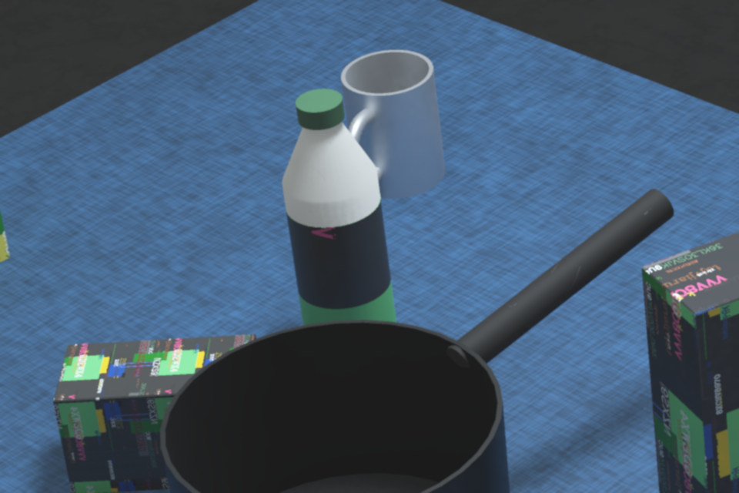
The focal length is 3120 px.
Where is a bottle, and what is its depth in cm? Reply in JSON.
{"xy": [336, 219], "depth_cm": 198.9}
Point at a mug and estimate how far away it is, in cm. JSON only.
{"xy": [396, 119], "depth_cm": 219.6}
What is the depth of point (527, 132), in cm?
228.9
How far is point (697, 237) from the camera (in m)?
2.142
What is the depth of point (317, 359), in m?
1.903
